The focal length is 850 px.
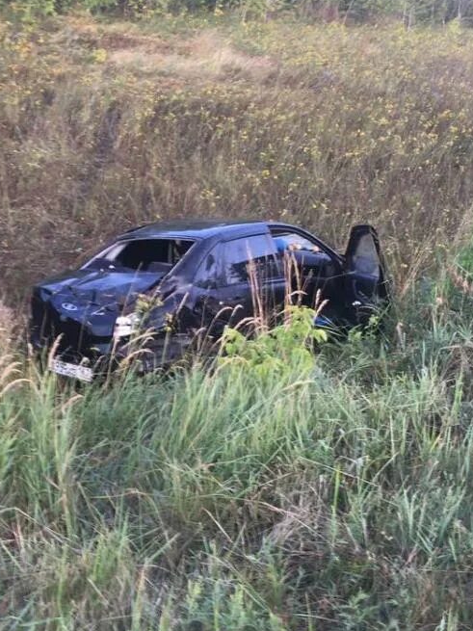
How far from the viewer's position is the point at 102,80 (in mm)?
14676

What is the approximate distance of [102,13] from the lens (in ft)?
79.3

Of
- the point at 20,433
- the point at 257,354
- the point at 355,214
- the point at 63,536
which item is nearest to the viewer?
the point at 63,536

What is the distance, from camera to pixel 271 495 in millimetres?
3929

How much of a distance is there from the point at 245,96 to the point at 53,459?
1160 centimetres

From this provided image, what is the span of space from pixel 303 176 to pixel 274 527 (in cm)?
929

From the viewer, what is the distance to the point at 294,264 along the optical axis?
267 inches

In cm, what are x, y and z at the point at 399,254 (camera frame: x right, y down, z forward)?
(190, -71, 1008)

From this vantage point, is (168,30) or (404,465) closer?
(404,465)

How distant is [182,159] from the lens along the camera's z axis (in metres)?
12.6

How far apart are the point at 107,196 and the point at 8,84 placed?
3577 mm

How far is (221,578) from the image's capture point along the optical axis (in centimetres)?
316

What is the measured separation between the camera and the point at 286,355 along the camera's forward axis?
528 cm

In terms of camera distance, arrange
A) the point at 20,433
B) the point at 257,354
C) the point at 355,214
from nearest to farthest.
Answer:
the point at 20,433
the point at 257,354
the point at 355,214

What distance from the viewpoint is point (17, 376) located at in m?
5.54

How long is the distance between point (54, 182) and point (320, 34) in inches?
525

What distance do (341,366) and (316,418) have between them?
175cm

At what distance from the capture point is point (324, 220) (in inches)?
456

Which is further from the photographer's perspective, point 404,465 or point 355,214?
point 355,214

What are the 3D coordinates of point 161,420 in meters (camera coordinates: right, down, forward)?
(-0.41, 0.57, 4.58)

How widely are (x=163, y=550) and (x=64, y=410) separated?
1.20m

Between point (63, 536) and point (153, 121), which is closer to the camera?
point (63, 536)

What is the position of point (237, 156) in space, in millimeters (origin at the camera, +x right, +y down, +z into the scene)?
(7, -2392, 12823)
